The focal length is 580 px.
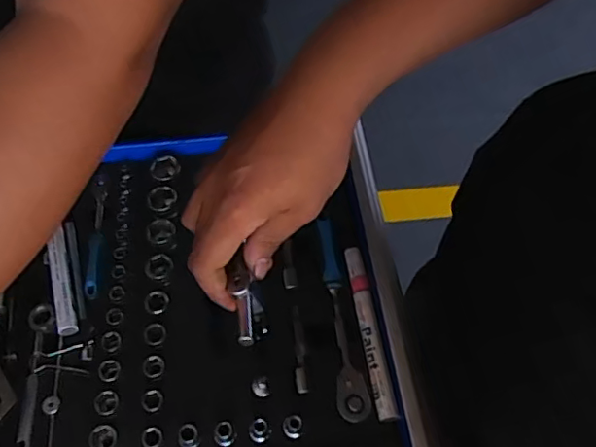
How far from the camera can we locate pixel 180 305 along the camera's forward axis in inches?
18.42

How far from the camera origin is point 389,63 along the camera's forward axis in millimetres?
334

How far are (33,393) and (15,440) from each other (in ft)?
0.12

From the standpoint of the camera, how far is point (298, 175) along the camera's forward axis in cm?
33.1

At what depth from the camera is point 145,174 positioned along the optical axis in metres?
0.55

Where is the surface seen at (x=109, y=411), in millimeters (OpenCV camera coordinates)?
(-140, 139, 422)

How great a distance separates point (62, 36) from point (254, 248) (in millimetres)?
165

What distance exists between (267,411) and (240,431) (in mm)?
24

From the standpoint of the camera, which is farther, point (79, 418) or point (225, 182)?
point (79, 418)

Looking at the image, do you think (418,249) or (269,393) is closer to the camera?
(269,393)

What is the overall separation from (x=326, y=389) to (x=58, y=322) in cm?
21.6

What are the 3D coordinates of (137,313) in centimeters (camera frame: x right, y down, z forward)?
(-13.0, 7.3, 46.3)

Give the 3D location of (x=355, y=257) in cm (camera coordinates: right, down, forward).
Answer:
(4.8, 2.8, 48.4)

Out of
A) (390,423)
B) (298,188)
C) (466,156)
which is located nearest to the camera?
(298,188)

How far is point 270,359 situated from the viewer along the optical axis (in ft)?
1.48

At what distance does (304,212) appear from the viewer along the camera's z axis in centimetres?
35.3

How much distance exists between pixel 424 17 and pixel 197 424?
12.31 inches

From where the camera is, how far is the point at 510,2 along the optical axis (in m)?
0.35

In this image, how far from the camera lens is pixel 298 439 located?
0.42 m

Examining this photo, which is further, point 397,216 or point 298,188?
point 397,216

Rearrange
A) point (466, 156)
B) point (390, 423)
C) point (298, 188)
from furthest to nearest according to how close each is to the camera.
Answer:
point (466, 156) > point (390, 423) > point (298, 188)

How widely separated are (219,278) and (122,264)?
16.8 centimetres

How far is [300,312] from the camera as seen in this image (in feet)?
1.57
